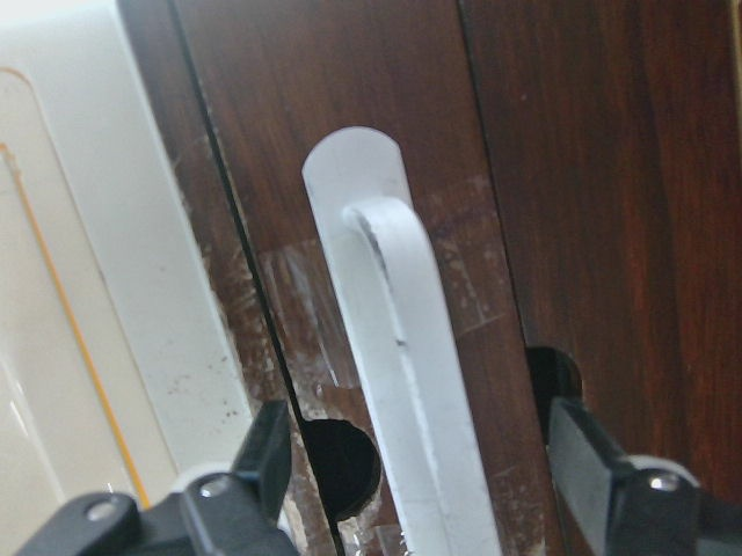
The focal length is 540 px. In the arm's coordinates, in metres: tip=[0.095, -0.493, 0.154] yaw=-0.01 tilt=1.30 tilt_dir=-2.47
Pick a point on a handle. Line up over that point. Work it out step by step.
Handle: at (383, 266)
Going straight down, the gripper lands at: (419, 407)
Offset right in the picture ≈ -0.024 m
Offset up in the picture ≈ 0.037 m
Picture right, in the arm's axes = (cos(yaw), sin(yaw)) = (cos(-0.01), sin(-0.01)) = (1.000, -0.010)
Picture up, in the arm's axes = (-sin(yaw), cos(yaw)) = (0.010, 1.000)
Move = offset right * picture right + offset up * picture up = -0.024 * (1.000, -0.010) + 0.037 * (0.010, 1.000) = (-0.024, 0.037) m
Goal = tip + move = (0.095, -0.493) + (-0.024, 0.037) = (0.071, -0.456) m
Length of the move = sqrt((-0.024)^2 + 0.037^2) = 0.044 m
Lined up to begin with (within 0.02 m)? 0.044 >= 0.02, so no
